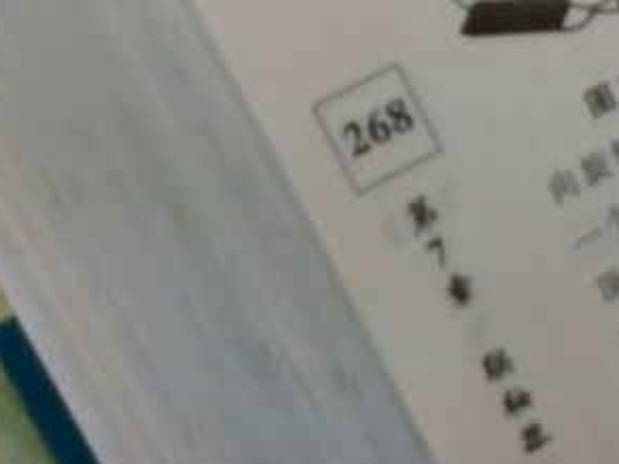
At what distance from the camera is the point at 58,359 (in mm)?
127

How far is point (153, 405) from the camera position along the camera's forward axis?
0.126 metres

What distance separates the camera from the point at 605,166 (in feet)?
0.404

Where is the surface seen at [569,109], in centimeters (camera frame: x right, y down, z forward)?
(2.5, -1.2, 12.3)

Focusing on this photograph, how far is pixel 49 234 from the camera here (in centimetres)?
12.5

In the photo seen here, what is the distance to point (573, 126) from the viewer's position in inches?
4.85

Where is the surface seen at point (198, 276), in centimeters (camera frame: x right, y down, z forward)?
(-1.1, 0.4, 12.4)

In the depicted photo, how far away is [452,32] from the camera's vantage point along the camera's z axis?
123 mm

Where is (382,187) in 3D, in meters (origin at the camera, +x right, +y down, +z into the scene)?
(0.007, -0.004, 0.122)

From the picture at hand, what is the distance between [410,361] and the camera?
0.122 metres

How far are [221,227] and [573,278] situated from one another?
0.034 metres

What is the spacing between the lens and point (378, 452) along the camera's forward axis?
0.123 m

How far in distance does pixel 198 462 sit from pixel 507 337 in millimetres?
33

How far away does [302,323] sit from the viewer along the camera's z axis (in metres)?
0.123

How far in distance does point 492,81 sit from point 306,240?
2.4 centimetres

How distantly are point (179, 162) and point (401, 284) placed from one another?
0.024 m
